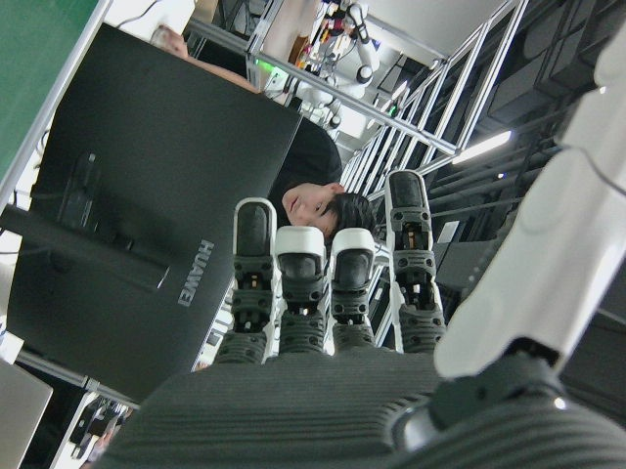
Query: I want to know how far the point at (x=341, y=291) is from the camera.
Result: The depth is 21.3 cm.
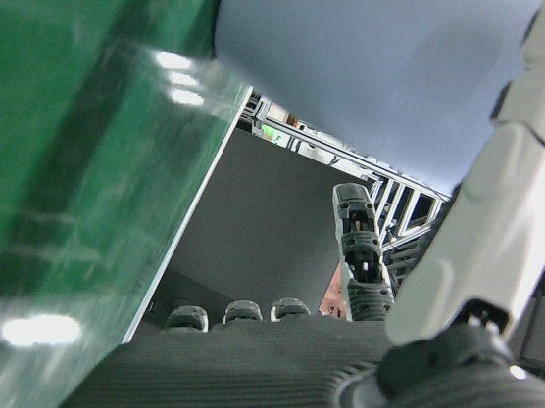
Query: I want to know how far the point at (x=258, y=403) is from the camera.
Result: The depth is 7.3 cm.
